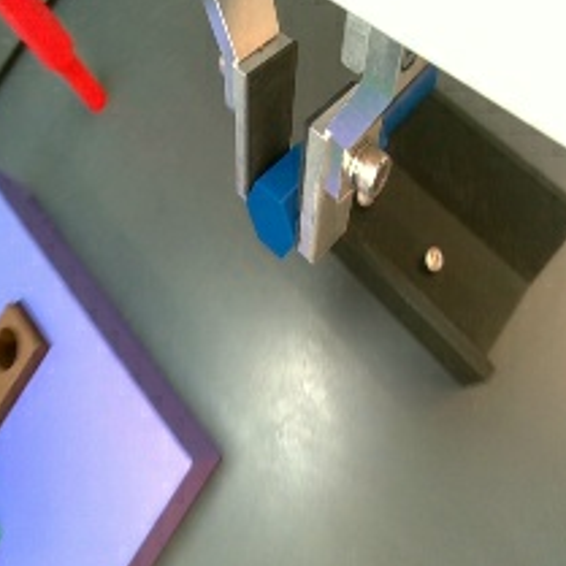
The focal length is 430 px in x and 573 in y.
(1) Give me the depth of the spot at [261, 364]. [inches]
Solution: The spot at [261, 364] sits about 10.6 inches away.
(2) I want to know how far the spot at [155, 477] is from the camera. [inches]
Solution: It's roughly 8.4 inches from the lens.
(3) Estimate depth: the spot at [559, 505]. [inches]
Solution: Close to 9.0 inches.
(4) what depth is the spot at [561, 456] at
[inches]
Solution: That's 9.2 inches.
